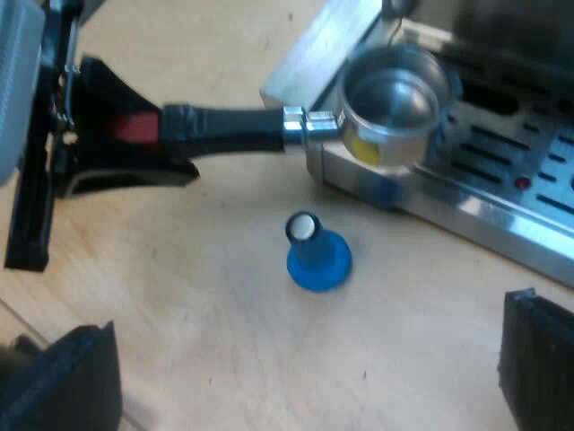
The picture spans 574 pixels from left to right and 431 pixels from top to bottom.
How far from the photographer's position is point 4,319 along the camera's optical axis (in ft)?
1.563

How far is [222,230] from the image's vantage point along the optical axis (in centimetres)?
46.9

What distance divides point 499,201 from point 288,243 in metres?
0.167

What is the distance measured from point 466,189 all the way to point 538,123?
0.069m

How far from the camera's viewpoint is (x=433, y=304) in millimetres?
402

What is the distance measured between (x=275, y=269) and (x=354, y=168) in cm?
10.4

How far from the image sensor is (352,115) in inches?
11.06

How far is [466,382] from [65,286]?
1.105 ft

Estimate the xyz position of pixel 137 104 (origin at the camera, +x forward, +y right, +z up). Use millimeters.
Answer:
(323, -92, 71)

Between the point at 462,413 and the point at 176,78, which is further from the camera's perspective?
the point at 176,78

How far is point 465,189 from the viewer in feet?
1.231

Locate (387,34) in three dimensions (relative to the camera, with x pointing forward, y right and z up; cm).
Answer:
(44.7, 7.5, 15.5)

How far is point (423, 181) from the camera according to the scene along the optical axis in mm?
385

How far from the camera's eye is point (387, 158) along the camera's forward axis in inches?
11.43

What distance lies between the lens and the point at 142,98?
328mm

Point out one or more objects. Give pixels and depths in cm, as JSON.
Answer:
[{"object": "espresso machine", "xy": [520, 36], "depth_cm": 38.9}]

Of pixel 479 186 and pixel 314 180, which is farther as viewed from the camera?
pixel 314 180

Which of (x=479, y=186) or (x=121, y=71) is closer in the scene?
(x=479, y=186)
